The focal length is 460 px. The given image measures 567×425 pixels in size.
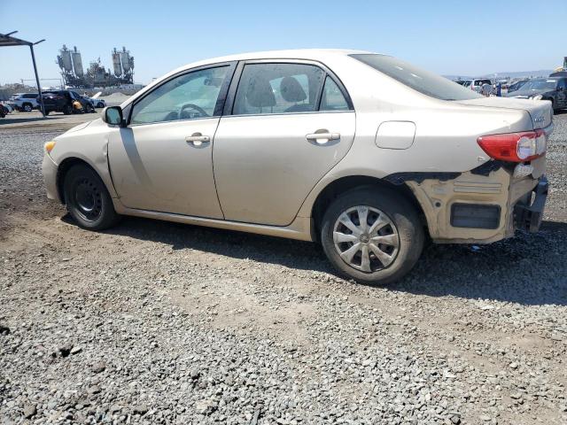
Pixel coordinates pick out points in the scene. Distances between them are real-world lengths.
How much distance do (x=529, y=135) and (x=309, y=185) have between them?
152cm

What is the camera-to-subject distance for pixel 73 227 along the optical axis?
5168 mm

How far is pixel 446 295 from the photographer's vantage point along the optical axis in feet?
11.1

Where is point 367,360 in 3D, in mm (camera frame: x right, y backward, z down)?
(475, -2605, 842)

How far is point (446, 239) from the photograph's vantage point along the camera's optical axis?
326 cm

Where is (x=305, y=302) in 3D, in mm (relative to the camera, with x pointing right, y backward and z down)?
(159, -3354, 657)

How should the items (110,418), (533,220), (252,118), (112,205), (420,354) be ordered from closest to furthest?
(110,418) → (420,354) → (533,220) → (252,118) → (112,205)

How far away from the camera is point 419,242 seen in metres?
3.32

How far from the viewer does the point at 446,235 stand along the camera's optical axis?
3229 mm

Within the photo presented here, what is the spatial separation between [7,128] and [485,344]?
2230 cm

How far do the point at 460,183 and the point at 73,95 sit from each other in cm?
3582

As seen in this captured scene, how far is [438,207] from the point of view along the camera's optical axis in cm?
316

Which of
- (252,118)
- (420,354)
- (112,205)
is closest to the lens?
(420,354)

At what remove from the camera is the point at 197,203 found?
4.17m

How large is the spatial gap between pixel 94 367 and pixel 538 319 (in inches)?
109

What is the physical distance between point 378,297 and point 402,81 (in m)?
1.63

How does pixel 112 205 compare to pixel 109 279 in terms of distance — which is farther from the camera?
pixel 112 205

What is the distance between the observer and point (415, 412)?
2191 mm

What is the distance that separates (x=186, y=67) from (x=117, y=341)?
2.58 metres

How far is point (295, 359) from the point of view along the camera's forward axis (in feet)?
8.68

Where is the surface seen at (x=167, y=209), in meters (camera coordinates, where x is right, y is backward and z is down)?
(-1.11, -4.39, -0.03)

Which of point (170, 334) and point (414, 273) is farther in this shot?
point (414, 273)

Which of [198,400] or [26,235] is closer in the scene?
[198,400]
